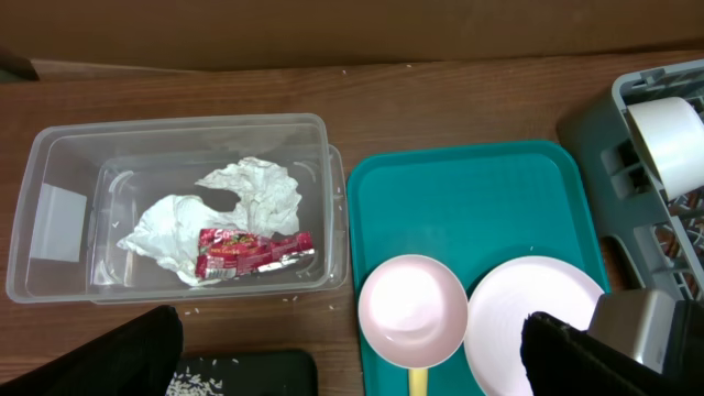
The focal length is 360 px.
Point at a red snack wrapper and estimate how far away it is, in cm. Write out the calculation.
Pixel: (238, 253)
Edge pixels: (199, 254), (314, 254)
Span in pixels = 314 − 199 = 115 px
True span ≈ 13.3 cm
Distance from the camera = focal length × true span ÷ span in pixels = 360 × 13.3 ÷ 115 = 41.6 cm
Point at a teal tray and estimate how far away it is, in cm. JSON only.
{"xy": [475, 207], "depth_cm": 46.5}
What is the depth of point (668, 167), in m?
0.370
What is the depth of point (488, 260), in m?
0.448
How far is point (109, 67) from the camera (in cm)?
50.5
